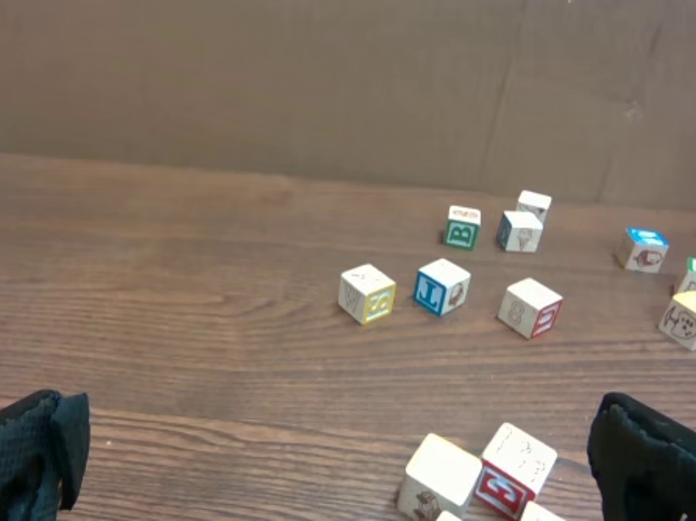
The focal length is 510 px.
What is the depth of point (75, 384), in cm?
31.5
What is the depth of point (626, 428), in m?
0.08
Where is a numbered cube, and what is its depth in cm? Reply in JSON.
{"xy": [445, 467], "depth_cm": 24.6}
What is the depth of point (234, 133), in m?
0.63
